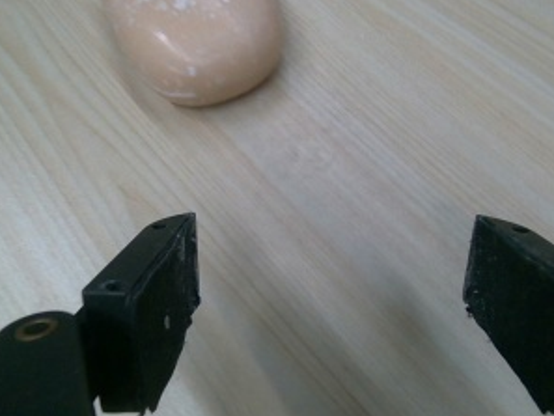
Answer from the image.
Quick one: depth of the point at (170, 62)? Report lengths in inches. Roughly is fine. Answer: ~5 inches
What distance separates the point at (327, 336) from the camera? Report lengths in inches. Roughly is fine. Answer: ~5 inches
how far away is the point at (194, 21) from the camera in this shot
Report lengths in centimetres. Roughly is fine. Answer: ~13 centimetres
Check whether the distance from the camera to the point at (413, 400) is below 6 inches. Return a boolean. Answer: true
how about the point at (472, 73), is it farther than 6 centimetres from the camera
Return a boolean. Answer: true
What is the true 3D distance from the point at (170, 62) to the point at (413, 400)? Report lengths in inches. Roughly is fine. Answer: ~5 inches
